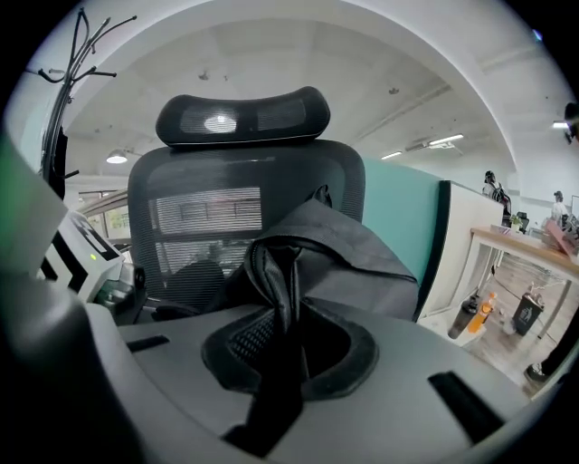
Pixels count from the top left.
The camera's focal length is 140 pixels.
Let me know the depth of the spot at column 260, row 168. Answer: 24.2 centimeters
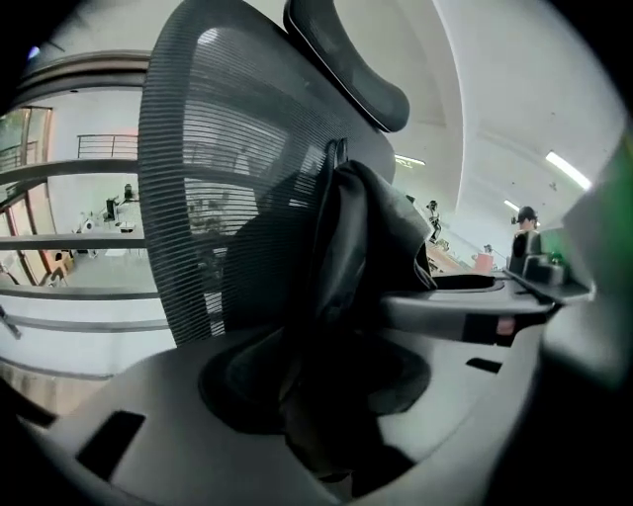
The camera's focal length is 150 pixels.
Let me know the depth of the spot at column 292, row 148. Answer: 15.1 centimeters
